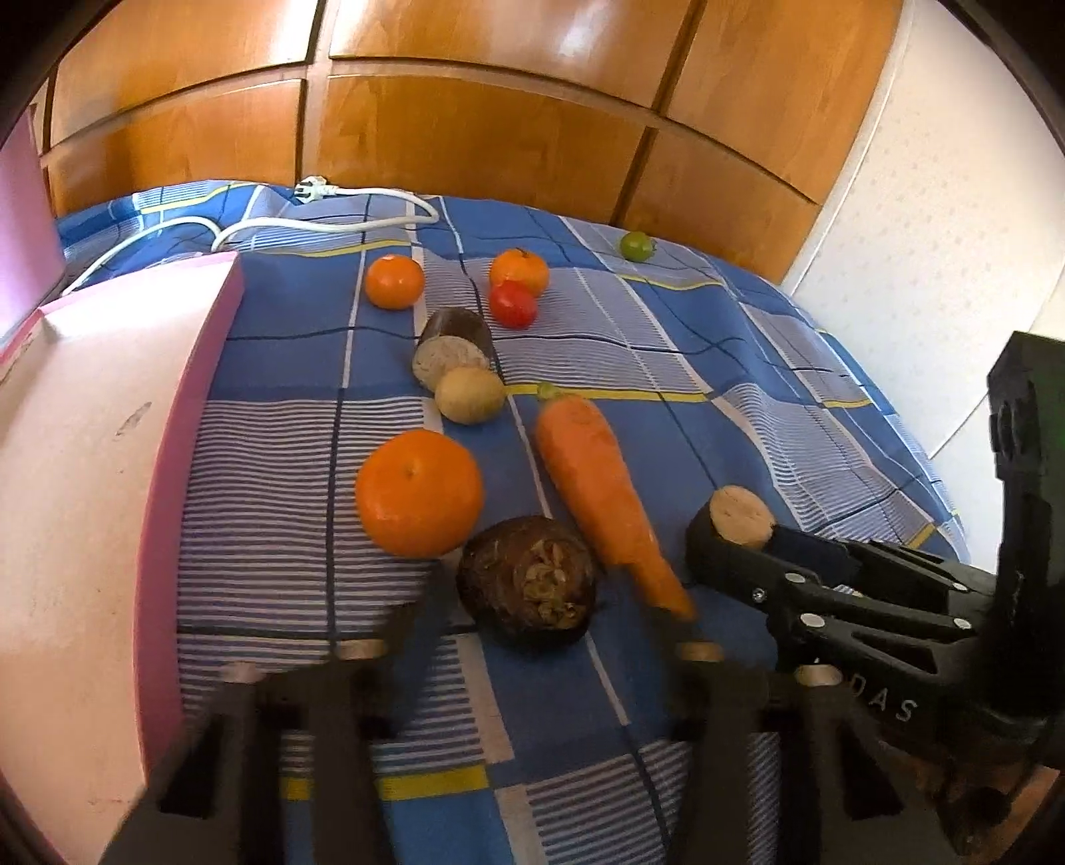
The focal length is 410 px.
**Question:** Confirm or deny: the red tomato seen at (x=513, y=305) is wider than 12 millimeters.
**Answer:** Yes.

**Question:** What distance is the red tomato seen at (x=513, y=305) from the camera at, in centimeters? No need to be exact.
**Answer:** 22

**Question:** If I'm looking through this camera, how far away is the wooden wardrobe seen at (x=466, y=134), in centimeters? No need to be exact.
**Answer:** 33

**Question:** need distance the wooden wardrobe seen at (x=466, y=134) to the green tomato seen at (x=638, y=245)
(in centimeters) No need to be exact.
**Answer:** 22

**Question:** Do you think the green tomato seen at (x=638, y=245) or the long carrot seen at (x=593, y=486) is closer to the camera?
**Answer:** long carrot

